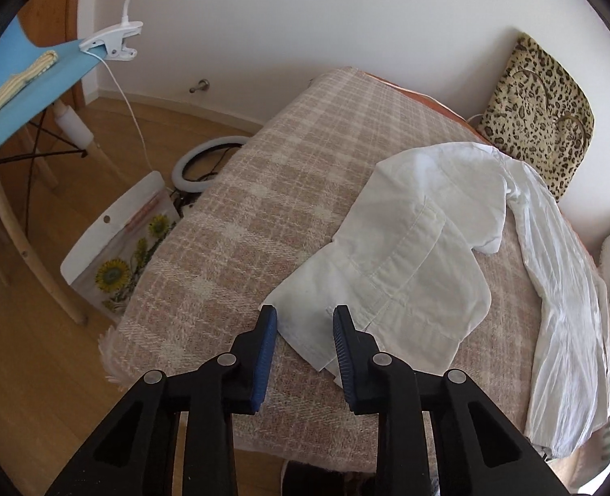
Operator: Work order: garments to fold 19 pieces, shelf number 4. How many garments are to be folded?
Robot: The work order lists 19 pieces to fold.
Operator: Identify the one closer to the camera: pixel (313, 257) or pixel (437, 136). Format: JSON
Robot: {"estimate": "pixel (313, 257)"}
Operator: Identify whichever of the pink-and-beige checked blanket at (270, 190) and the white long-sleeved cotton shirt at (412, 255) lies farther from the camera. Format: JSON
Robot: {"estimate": "pink-and-beige checked blanket"}
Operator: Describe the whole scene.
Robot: A black two-fingered gripper reaches over a white garment spread on a plaid cover. A leopard-print item leans against the pale wall at the back. On the left are a light blue chair with a white clip on it and a bag with a sunflower picture.
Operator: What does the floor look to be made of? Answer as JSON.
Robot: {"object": "floor", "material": "wood or wood-look laminate"}
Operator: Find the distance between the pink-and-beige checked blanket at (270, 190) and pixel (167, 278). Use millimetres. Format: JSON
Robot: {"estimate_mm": 89}
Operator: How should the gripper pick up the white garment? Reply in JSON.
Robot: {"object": "white garment", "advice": "Pinch a fold or edge gently and lift slowly, without catching the blanket beneath."}
